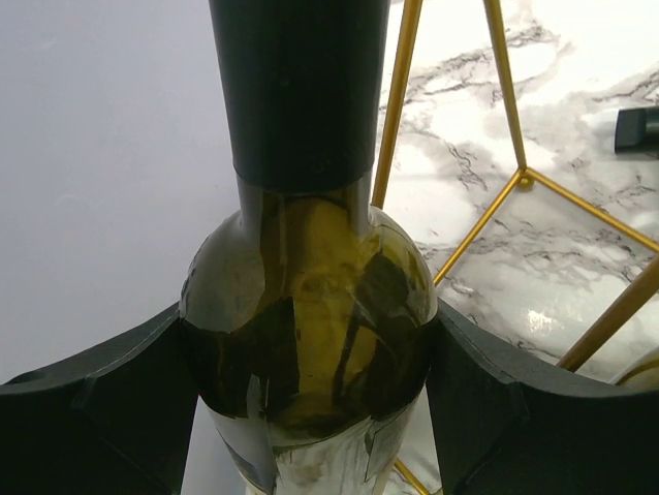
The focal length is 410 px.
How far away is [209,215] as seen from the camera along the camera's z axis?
300 mm

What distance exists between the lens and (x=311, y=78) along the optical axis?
0.217 ft

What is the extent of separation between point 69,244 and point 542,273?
273 mm

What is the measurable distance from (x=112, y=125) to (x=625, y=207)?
30.1 cm

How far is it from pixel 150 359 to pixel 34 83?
185 millimetres

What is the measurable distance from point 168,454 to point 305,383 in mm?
47

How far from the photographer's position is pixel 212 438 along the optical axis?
31.3cm

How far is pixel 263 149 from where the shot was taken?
0.074m

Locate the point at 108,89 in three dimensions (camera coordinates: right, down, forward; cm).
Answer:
(-12.8, -9.1, 23.4)

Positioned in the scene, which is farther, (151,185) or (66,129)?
(151,185)

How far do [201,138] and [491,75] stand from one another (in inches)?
8.30

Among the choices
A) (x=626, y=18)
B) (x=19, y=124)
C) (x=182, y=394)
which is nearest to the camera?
(x=182, y=394)

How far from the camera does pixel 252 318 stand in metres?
0.090

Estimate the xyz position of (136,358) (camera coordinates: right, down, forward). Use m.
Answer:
(-0.043, 0.025, 0.089)

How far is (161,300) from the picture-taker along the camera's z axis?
0.886 ft

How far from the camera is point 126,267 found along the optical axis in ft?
0.813

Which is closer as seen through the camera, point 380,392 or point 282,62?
point 282,62

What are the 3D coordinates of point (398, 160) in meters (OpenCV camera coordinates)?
(0.052, -0.066, 0.308)

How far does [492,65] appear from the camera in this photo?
287 mm

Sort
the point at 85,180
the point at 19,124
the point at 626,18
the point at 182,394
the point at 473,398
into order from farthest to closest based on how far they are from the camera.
the point at 626,18 > the point at 85,180 > the point at 19,124 > the point at 182,394 > the point at 473,398

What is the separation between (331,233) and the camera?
0.284ft

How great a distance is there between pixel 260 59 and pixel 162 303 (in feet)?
0.785

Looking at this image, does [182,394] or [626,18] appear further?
[626,18]
